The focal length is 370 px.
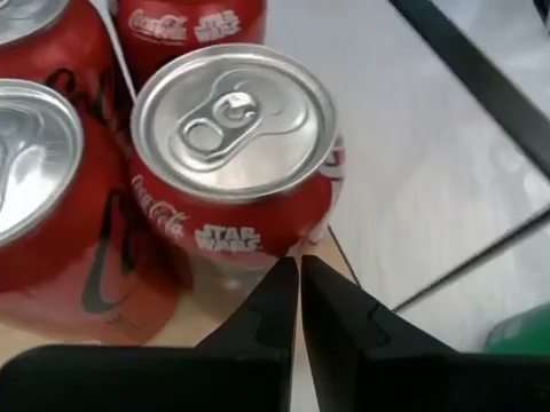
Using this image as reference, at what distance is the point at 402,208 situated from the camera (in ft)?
0.925

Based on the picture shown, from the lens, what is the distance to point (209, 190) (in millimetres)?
86

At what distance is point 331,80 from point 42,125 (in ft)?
0.971

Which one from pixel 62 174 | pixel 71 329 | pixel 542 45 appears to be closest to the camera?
pixel 62 174

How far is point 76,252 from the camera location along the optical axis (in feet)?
0.292

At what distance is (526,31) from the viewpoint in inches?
15.64

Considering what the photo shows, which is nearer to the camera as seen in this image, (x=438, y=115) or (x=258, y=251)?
(x=258, y=251)

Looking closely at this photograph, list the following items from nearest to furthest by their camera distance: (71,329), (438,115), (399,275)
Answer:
1. (71,329)
2. (399,275)
3. (438,115)

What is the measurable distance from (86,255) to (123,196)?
0.064ft

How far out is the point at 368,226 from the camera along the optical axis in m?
0.273

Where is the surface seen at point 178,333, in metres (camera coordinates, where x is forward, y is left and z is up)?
(0.179, 0.048, -0.063)

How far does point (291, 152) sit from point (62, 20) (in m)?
0.089

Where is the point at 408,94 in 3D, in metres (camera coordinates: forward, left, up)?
(0.344, -0.120, 0.101)

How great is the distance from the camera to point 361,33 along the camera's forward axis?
0.384 m

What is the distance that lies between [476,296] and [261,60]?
0.224 m

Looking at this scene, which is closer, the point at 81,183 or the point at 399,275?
the point at 81,183

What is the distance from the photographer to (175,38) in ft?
0.435

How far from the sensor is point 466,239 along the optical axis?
0.892ft

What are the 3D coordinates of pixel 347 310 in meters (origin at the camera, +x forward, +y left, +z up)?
(0.071, -0.014, -0.020)

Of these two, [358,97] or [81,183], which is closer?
[81,183]

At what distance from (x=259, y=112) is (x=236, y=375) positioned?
2.81 inches

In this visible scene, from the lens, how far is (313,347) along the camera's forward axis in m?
0.084

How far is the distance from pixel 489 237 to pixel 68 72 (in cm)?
28.0
